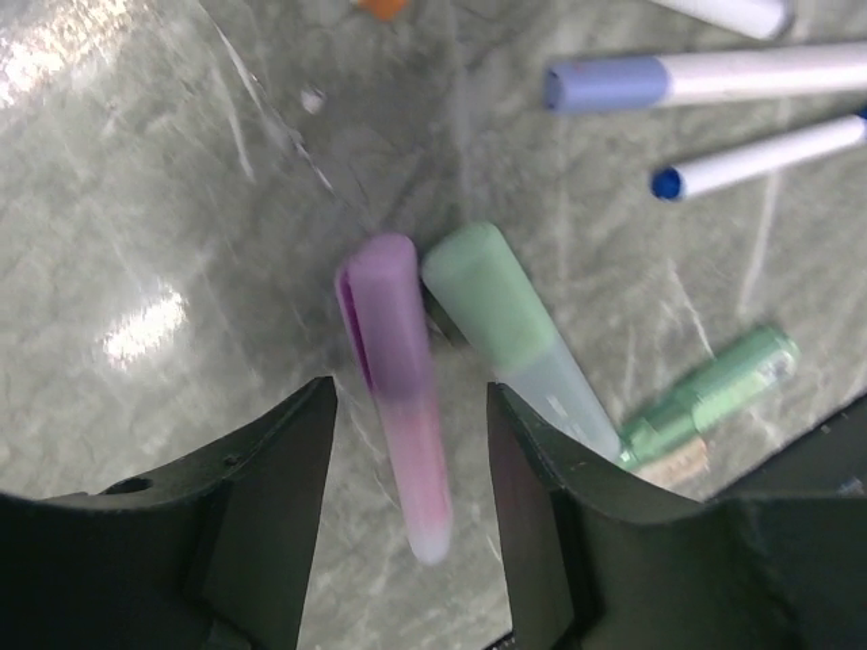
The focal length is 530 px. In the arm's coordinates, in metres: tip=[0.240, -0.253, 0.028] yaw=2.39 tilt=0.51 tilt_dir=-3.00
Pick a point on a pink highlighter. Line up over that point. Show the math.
Pink highlighter: at (396, 393)
Going straight down, the gripper lands at: (410, 391)
Gap right in the picture ≈ -0.005 m
Gap up in the picture ≈ 0.002 m
Picture right, in the arm's axes = (cos(yaw), sin(yaw)) = (cos(2.39), sin(2.39)) = (-0.731, 0.683)
Picture up, in the arm's axes = (-sin(yaw), cos(yaw)) = (-0.683, -0.731)
Move = gap right × picture right + gap up × picture up = -0.005 × (-0.731, 0.683) + 0.002 × (-0.683, -0.731) = (0.002, -0.005) m
Goal = tip + move = (0.240, -0.253) + (0.002, -0.005) = (0.242, -0.258) m
Length of the move = √(0.002² + (-0.005)²) = 0.005 m
Lined up before the move (within 0.02 m)? 0.005 < 0.02, so yes
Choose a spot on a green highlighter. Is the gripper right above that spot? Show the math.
Green highlighter: at (508, 327)
Going straight down, the gripper lands at: (410, 391)
Gap right in the picture ≈ 0.028 m
Gap up in the picture ≈ 0.017 m
Picture right, in the arm's axes = (cos(yaw), sin(yaw)) = (cos(2.39), sin(2.39)) = (-0.731, 0.683)
Picture up, in the arm's axes = (-sin(yaw), cos(yaw)) = (-0.683, -0.731)
Move = gap right × picture right + gap up × picture up = 0.028 × (-0.731, 0.683) + 0.017 × (-0.683, -0.731) = (-0.032, 0.007) m
Goal = tip + move = (0.240, -0.253) + (-0.032, 0.007) = (0.208, -0.246) m
Length of the move = √((-0.032)² + 0.007²) = 0.033 m
Lined up (within 0.02 m)? 0.033 ≥ 0.02, so no
